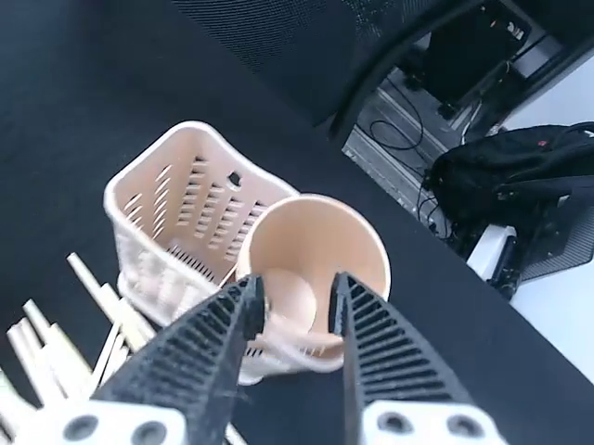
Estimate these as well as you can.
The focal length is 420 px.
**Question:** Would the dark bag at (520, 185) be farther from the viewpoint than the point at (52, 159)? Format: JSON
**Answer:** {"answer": true}

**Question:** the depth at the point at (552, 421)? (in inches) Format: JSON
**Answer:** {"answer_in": 16}

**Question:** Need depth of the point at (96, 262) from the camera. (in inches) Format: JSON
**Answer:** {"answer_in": 13}

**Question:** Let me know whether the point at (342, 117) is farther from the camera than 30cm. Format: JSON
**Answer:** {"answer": true}

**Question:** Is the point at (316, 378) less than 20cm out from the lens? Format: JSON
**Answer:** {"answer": false}

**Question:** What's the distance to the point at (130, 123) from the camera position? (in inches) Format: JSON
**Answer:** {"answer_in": 15}

